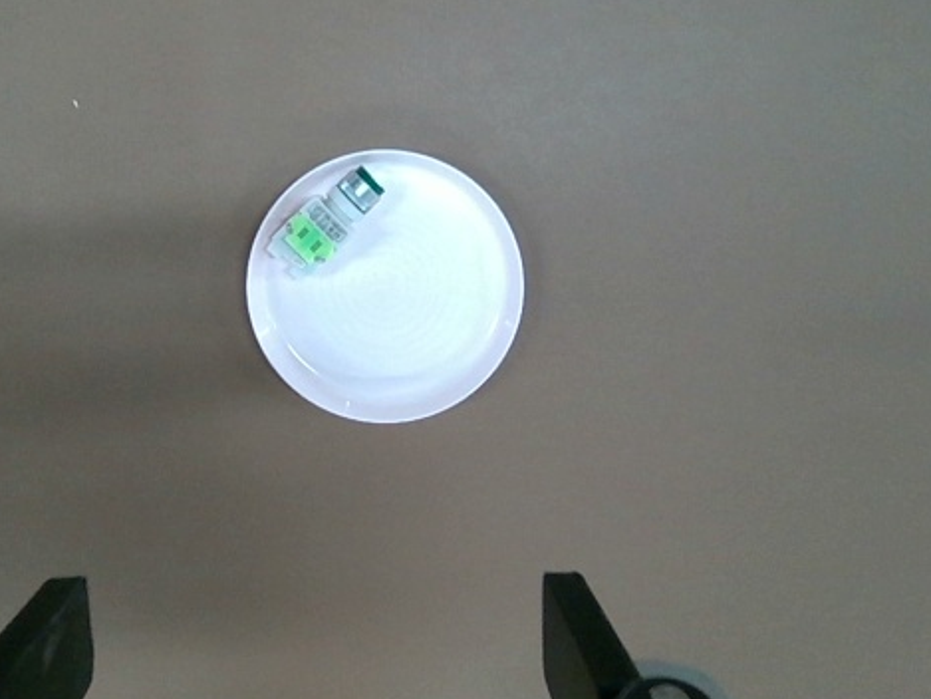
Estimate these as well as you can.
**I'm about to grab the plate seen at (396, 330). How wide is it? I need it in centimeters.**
~18.5 cm

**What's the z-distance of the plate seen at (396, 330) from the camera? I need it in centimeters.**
~53.1 cm

